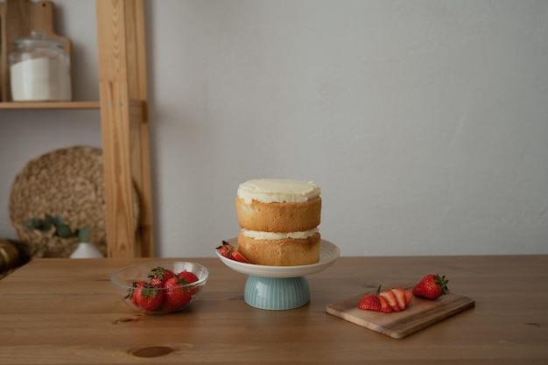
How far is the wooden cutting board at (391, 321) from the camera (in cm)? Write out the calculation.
Opposite edges: (326, 312), (474, 300)
True size ≈ 28.8 cm
Size in the image = √((474 - 326)² + (312 - 300)²) = 148 px
Focal length ≈ 530 px
Depth = focal length × true size / size in the image = 530 × 28.8 / 148 = 103.1 cm
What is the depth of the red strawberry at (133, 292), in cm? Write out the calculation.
Opposite edges: (146, 282), (133, 304)
True size ≈ 5.1 cm
Size in the image = √((146 - 133)² + (304 - 282)²) = 26 px
Depth = focal length × true size / size in the image = 530 × 5.1 / 26 = 104.0 cm
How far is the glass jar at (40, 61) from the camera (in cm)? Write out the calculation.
Opposite edges: (40, 31), (40, 101)
True size ≈ 22.1 cm
Size in the image = 101 - 31 = 70 px
Depth = focal length × true size / size in the image = 530 × 22.1 / 70 = 167.3 cm
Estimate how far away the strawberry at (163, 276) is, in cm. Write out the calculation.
Opposite edges: (152, 269), (173, 277)
True size ≈ 4.6 cm
Size in the image = √((173 - 152)² + (277 - 269)²) = 22 px
Depth = focal length × true size / size in the image = 530 × 4.6 / 22 = 110.8 cm
